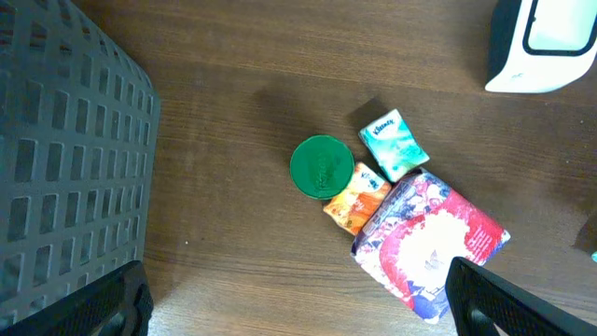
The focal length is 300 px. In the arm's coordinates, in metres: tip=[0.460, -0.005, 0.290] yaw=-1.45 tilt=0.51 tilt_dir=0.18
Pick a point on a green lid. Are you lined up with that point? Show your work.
Green lid: pixel (322, 161)
Going straight down, the gripper lands at: (306, 206)
Error right in the image ≈ 0.017 m
Error up in the image ≈ 0.051 m
Image right, in the arm's axes = (cos(yaw), sin(yaw)) = (cos(-1.45), sin(-1.45)) = (0.121, -0.993)
Image up, in the arm's axes = (-sin(yaw), cos(yaw)) = (0.993, 0.121)
Move = error right * image right + error up * image up = 0.017 * (0.121, -0.993) + 0.051 * (0.993, 0.121) = (0.053, -0.011) m
Target = tip + move = (0.460, -0.005) + (0.053, -0.011) = (0.513, -0.016) m
Length of the move = sqrt(0.053^2 + (-0.011)^2) = 0.054 m
Lined up (within 0.02 m)? 0.054 >= 0.02, so no
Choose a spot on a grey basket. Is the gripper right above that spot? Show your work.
Grey basket: pixel (79, 101)
Going straight down, the gripper lands at: (306, 206)
Error right in the image ≈ -0.180 m
Error up in the image ≈ 0.093 m
Image right, in the arm's axes = (cos(yaw), sin(yaw)) = (cos(-1.45), sin(-1.45)) = (0.121, -0.993)
Image up, in the arm's axes = (-sin(yaw), cos(yaw)) = (0.993, 0.121)
Move = error right * image right + error up * image up = -0.180 * (0.121, -0.993) + 0.093 * (0.993, 0.121) = (0.071, 0.190) m
Target = tip + move = (0.460, -0.005) + (0.071, 0.190) = (0.531, 0.185) m
Length of the move = sqrt(0.071^2 + 0.190^2) = 0.203 m
Lined up (within 0.02 m)? 0.203 >= 0.02, so no
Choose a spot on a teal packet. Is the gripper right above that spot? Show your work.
Teal packet: pixel (386, 136)
Going straight down, the gripper lands at: (306, 206)
Error right in the image ≈ 0.096 m
Error up in the image ≈ 0.086 m
Image right, in the arm's axes = (cos(yaw), sin(yaw)) = (cos(-1.45), sin(-1.45)) = (0.121, -0.993)
Image up, in the arm's axes = (-sin(yaw), cos(yaw)) = (0.993, 0.121)
Move = error right * image right + error up * image up = 0.096 * (0.121, -0.993) + 0.086 * (0.993, 0.121) = (0.097, -0.085) m
Target = tip + move = (0.460, -0.005) + (0.097, -0.085) = (0.557, -0.090) m
Length of the move = sqrt(0.097^2 + (-0.085)^2) = 0.129 m
Lined up (within 0.02 m)? 0.129 >= 0.02, so no
